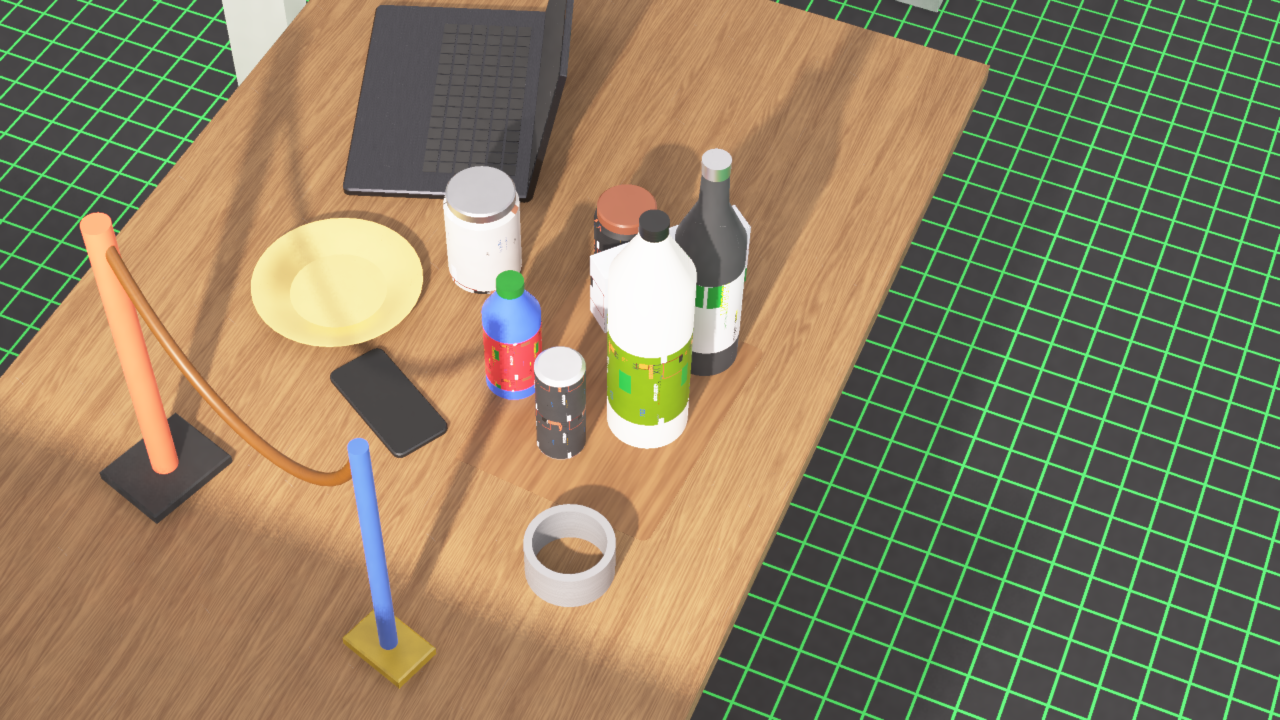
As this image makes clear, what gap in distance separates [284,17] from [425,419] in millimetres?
1395

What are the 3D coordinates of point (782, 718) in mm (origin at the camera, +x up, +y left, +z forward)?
(-502, -199, 2727)

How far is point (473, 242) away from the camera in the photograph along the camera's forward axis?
7.053ft

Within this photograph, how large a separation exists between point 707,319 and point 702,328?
16 mm

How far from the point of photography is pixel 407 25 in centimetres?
249.0

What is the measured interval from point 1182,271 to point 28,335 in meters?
1.902

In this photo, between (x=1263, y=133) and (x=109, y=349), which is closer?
(x=109, y=349)

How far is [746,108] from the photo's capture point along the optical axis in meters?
2.424

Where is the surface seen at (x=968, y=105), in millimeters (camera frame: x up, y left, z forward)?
(318, -411, 2435)

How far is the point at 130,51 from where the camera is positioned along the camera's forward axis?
11.665 feet

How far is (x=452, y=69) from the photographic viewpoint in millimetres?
2440

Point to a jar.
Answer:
(482, 228)

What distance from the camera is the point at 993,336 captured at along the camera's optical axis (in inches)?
124.84

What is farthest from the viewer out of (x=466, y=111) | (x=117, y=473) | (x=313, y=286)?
(x=466, y=111)

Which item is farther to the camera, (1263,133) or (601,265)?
(1263,133)

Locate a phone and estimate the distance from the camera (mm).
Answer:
(388,403), 2113 mm

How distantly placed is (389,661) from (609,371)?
1.239ft

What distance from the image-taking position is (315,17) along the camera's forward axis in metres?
2.514

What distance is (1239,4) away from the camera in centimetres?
369.7
